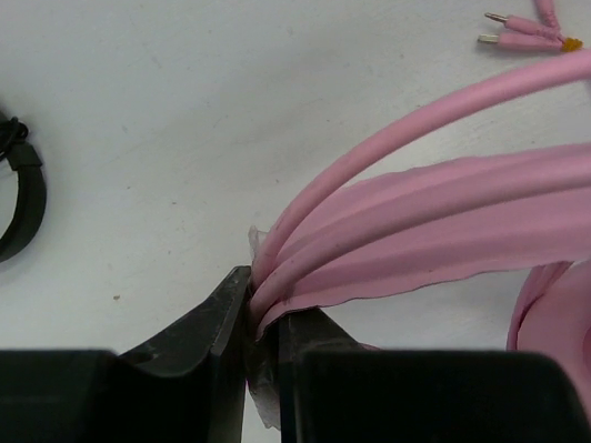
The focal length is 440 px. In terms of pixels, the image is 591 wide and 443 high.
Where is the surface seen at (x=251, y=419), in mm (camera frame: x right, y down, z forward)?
(-38, 170, 369)

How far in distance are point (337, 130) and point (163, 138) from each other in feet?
0.496

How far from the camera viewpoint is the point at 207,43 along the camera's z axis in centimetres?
36.3

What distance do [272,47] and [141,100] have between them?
12.5cm

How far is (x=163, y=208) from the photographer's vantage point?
1.246 feet

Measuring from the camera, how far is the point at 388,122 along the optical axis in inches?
13.01

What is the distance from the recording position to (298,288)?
0.357 ft

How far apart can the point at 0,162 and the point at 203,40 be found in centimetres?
24.1

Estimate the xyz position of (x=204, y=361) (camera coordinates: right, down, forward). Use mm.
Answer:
(-15, 23, 72)

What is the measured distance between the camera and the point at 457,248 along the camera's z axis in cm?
9.9

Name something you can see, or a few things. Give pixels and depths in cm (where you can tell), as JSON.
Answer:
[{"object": "headband", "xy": [458, 209], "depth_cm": 10.2}, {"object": "pink cable", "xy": [414, 126]}]

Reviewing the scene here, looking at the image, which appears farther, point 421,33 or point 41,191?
point 41,191

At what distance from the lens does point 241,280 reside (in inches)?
5.18

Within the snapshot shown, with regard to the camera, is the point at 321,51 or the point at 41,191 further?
the point at 41,191

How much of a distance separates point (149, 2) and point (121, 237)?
8.14 inches

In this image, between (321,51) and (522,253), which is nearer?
(522,253)

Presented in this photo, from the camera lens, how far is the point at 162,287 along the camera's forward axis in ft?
1.258

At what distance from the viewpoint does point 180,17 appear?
1.207 ft
